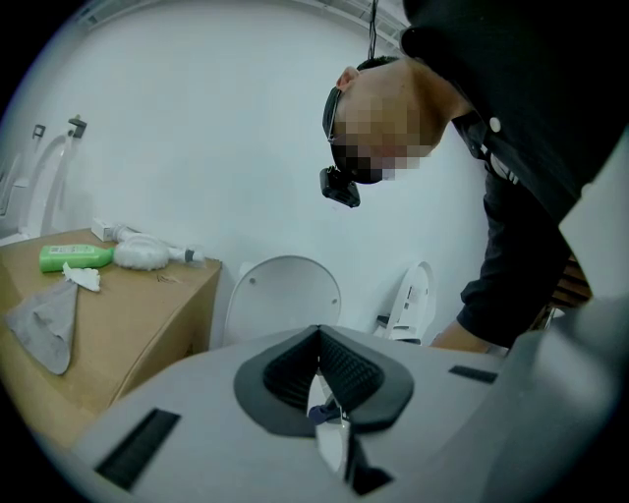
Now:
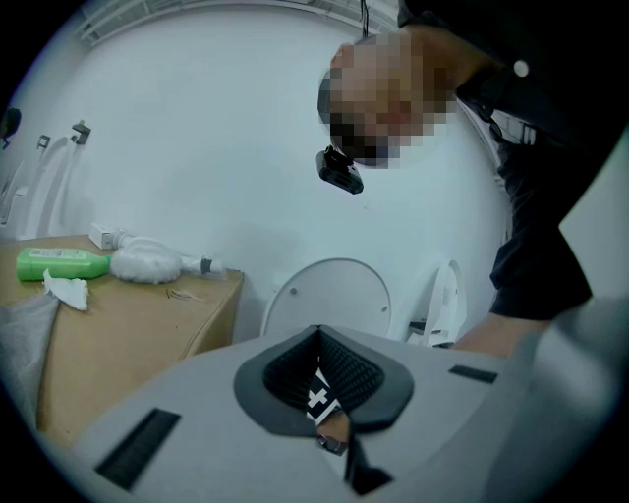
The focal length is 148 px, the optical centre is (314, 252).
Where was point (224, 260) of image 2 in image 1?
[205, 251]
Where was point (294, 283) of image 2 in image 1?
[253, 273]
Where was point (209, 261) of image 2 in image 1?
[192, 252]
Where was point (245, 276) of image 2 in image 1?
[223, 265]
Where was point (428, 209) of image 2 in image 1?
[403, 212]
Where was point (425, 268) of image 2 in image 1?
[394, 267]
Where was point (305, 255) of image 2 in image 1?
[274, 250]
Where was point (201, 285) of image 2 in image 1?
[185, 271]
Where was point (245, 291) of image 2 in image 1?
[222, 277]
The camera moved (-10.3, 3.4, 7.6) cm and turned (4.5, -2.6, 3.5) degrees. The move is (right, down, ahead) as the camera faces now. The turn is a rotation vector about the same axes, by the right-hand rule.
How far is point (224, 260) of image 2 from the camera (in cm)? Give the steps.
In image 1: (205, 251)
Lens distortion: too large to triangulate
Depth ~ 46.6 cm
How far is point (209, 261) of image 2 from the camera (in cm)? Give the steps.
In image 1: (192, 252)
Lens distortion: too large to triangulate
Depth ~ 38.4 cm
